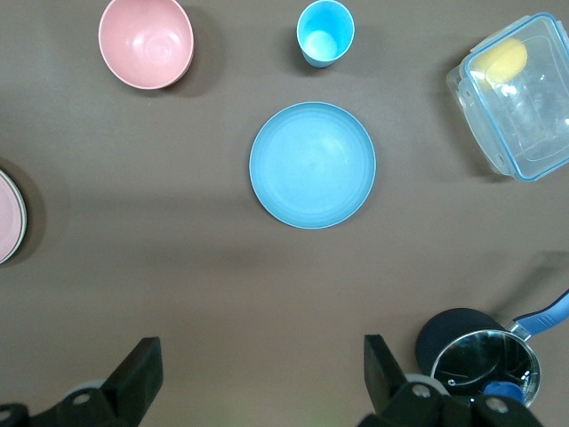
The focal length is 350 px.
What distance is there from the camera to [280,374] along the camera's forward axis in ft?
2.066

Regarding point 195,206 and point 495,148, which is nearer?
point 495,148

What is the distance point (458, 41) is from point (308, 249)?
404 millimetres

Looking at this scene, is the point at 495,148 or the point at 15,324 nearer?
the point at 495,148

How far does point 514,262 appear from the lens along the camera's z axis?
587 millimetres

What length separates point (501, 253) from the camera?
585mm

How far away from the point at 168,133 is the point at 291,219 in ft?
0.800

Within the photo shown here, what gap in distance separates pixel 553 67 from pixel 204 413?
2.631 ft

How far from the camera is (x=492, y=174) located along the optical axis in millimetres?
562

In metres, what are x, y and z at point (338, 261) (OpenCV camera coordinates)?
(0.089, 0.079, 0.591)

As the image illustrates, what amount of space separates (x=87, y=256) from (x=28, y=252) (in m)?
0.105

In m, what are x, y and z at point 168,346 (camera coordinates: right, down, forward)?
(-0.215, 0.239, 0.623)

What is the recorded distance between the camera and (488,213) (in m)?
0.574

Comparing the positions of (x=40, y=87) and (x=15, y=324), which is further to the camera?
(x=15, y=324)

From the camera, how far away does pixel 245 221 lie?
581 millimetres

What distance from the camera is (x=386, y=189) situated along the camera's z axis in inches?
22.42

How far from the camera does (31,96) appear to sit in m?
0.551

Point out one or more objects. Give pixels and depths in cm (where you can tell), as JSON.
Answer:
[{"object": "black pot", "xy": [481, 354], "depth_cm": 54.2}, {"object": "clear container", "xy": [521, 94]}]
